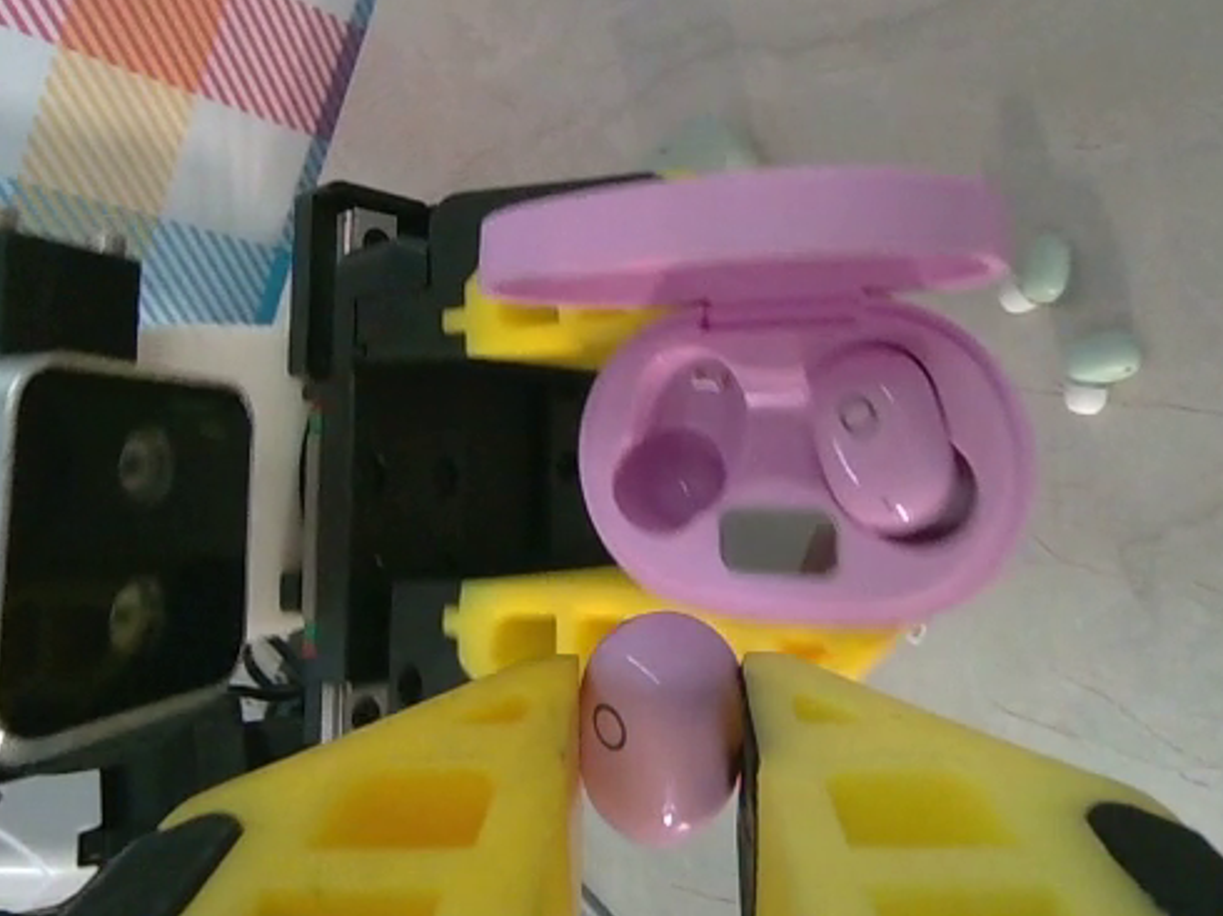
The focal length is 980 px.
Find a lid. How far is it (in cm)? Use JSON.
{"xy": [745, 223], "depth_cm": 9.1}
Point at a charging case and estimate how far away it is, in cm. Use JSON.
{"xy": [807, 465], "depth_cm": 12.0}
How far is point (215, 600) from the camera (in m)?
0.13
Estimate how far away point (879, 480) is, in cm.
11.2
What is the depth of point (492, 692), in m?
0.08
